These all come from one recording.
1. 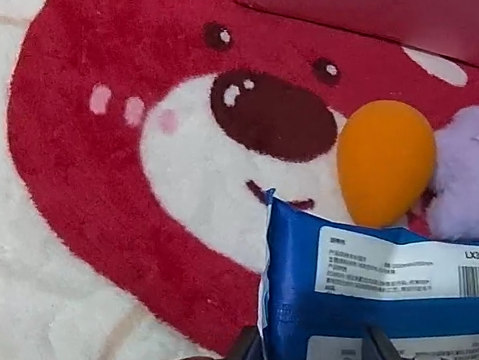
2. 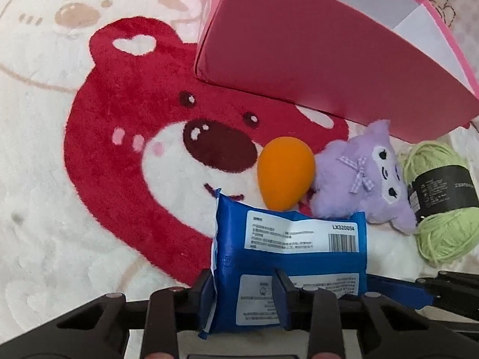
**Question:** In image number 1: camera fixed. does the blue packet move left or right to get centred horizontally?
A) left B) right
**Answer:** A

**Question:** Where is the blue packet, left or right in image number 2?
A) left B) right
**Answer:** B

